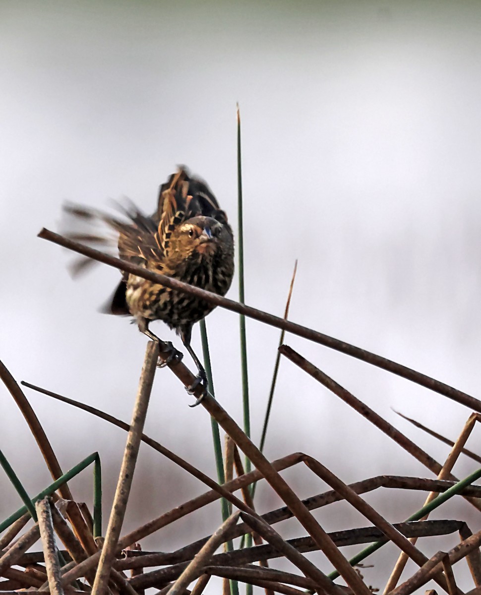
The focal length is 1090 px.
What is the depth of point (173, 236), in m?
0.77
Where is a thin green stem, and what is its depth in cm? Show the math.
Location: (240, 282)
Endpoints: (237, 107), (246, 470)
Apparent span = √((246 − 237)² + (470 − 107)²) = 363 px
True span ≈ 20.8 cm
Distance = focal length × true span / apparent span = 1090 × 20.8 / 363 = 62.5 cm
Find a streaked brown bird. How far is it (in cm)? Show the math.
Location: (172, 255)
Endpoints: (172, 174), (196, 402)
Apparent span = √((196 − 172)² + (402 − 174)²) = 229 px
True span ≈ 16.4 cm
Distance = focal length × true span / apparent span = 1090 × 16.4 / 229 = 78.1 cm
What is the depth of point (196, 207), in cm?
78.4
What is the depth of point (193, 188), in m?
0.78
